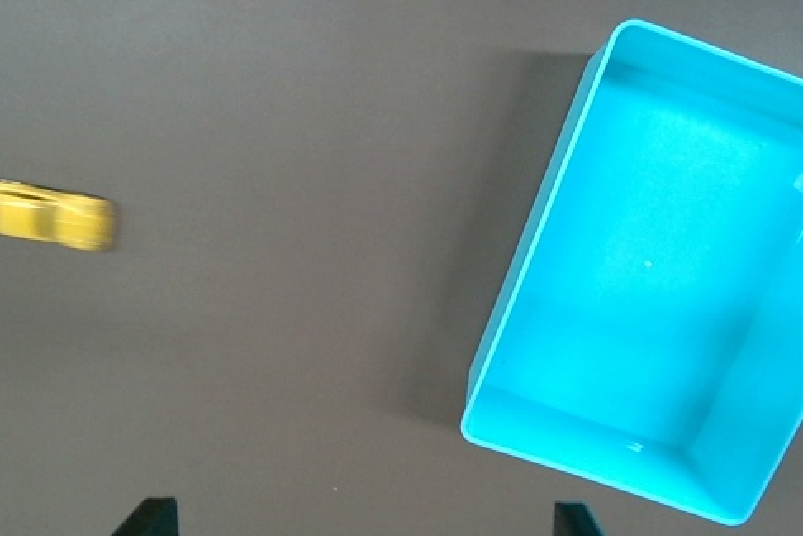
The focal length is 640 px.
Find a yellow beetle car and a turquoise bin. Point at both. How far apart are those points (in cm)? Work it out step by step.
Yellow beetle car: pixel (10, 207), depth ≈ 55.8 cm
Turquoise bin: pixel (727, 202), depth ≈ 54.0 cm
Offset across the image ≈ 62.1 cm
Depth offset = 55.8 - 54.0 = 1.8 cm
Total distance = √(offset across the image² + depth offset²) = √(62.1² + 1.8²) = 62.1 cm
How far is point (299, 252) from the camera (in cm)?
56.6
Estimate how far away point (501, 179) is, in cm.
54.4
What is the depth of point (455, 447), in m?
0.606
